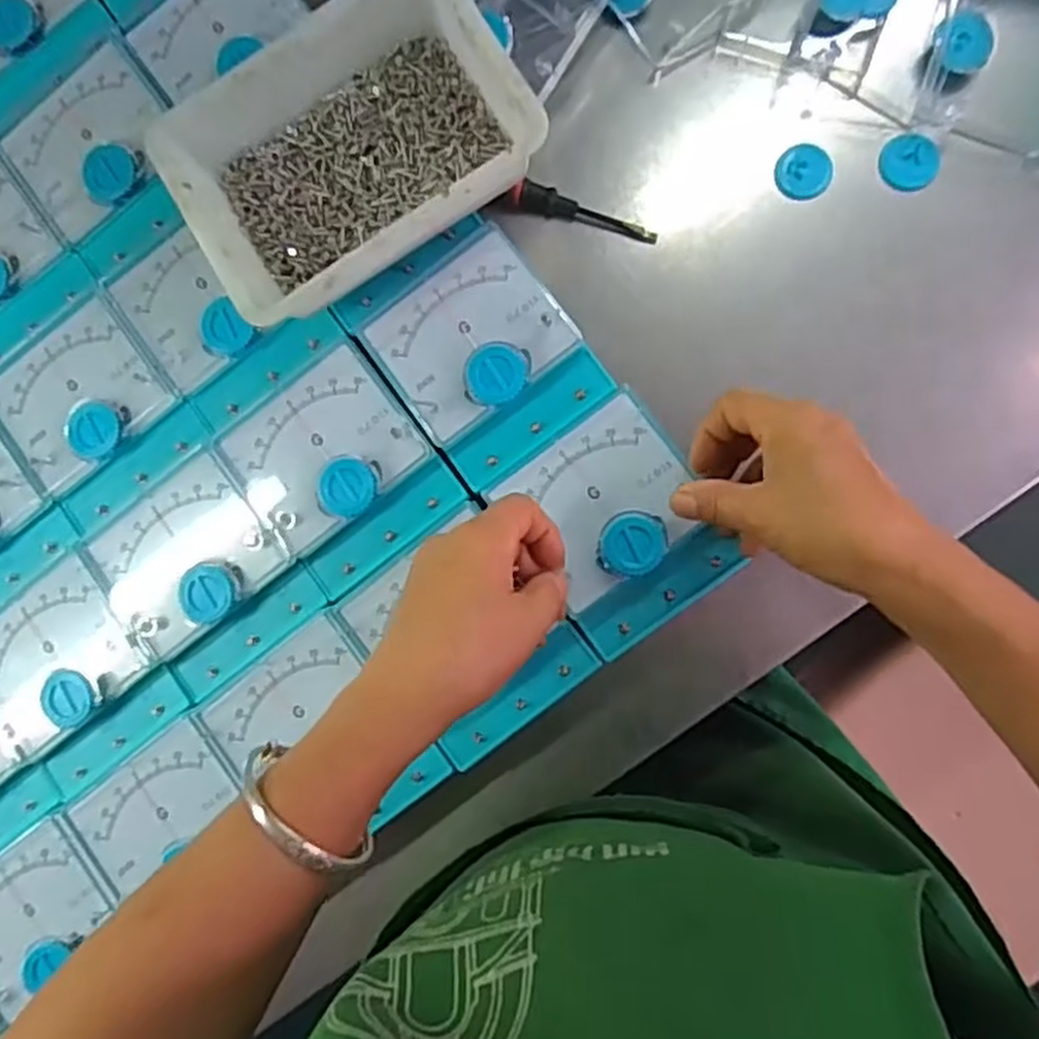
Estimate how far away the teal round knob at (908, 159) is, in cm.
44.4
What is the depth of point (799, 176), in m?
0.449
